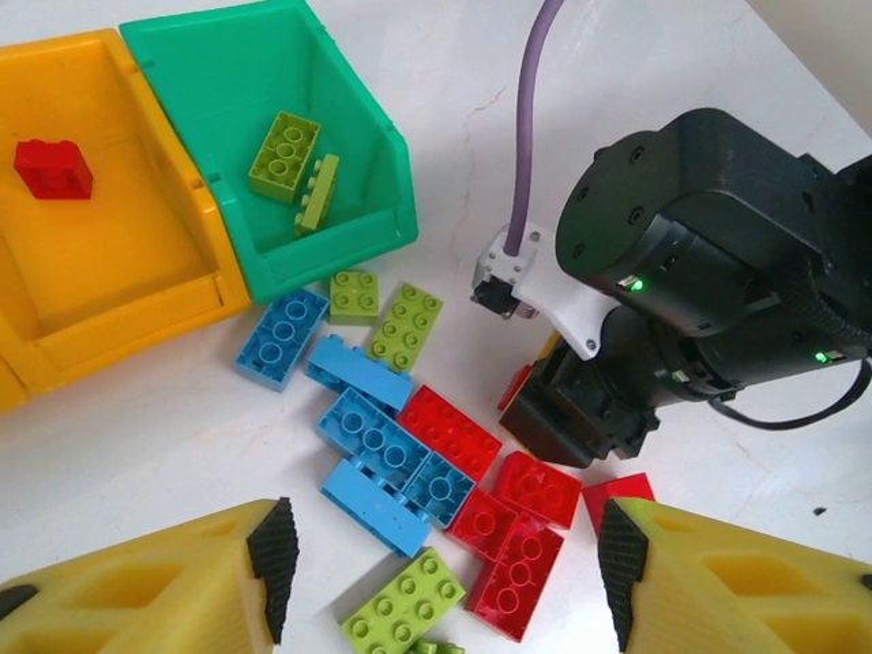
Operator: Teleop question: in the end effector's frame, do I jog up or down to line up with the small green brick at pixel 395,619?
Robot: Down.
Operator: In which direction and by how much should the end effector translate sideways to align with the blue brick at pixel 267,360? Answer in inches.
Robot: Left 4.2 inches.
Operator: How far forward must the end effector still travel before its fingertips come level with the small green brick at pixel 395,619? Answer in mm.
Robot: 119 millimetres.
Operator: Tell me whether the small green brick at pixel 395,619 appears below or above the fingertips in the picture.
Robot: Below.
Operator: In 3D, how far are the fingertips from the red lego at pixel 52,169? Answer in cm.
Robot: 35.3 centimetres.
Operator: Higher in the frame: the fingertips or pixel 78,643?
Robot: The fingertips.
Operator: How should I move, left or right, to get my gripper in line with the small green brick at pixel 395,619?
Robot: Left.
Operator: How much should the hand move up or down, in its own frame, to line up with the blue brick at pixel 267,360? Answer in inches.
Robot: Down 3.5 inches.
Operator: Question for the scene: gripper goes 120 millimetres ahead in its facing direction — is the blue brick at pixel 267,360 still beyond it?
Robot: Yep.
